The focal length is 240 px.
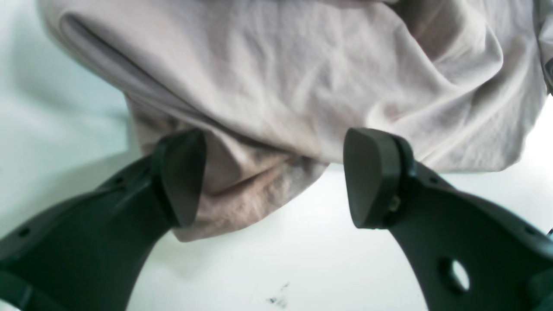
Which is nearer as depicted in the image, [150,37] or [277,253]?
[150,37]

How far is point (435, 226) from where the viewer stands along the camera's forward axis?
6.6 centimetres

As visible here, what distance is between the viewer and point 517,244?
4.7 centimetres

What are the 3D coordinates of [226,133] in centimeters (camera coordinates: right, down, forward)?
(-2.8, -1.3, 12.3)

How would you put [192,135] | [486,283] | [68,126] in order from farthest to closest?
[68,126], [192,135], [486,283]

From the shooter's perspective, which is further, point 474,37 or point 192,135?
point 474,37

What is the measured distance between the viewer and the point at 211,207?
4.81 inches

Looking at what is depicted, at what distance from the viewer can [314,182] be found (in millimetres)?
148

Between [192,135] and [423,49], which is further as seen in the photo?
[423,49]

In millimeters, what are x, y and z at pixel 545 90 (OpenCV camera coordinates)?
(233, -60, 202)

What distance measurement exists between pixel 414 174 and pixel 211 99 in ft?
0.302

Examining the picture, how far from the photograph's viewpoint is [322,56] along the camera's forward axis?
0.424 feet

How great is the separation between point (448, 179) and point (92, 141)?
0.241 meters

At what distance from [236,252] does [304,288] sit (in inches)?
2.09

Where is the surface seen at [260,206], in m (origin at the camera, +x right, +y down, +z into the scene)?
(-0.012, 0.028, 0.135)

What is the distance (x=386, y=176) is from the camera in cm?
7.2

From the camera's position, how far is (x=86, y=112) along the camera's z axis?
0.122 metres

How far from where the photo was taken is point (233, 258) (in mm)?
143

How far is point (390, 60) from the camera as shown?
136 millimetres

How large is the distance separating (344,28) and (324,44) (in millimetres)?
14

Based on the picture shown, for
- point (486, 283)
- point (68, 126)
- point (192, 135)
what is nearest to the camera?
point (486, 283)

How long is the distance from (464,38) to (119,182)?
198 mm

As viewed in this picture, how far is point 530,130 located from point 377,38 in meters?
0.174
